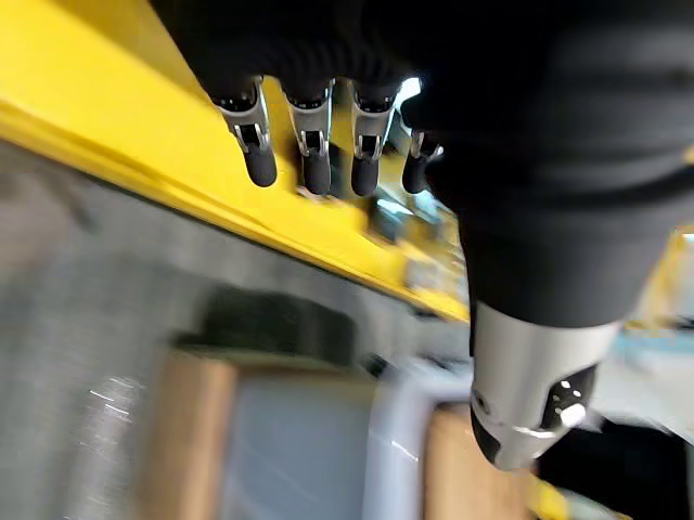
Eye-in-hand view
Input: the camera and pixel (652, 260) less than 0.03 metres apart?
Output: no
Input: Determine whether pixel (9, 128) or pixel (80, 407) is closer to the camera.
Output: pixel (9, 128)
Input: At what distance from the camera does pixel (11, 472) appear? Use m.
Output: 0.410
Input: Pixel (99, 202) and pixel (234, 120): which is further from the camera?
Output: pixel (99, 202)
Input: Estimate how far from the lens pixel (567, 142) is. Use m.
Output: 0.049
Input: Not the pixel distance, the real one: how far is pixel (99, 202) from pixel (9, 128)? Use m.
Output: 0.238
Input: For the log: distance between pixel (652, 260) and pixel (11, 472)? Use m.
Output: 0.665
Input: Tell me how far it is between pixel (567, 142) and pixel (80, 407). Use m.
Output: 0.644
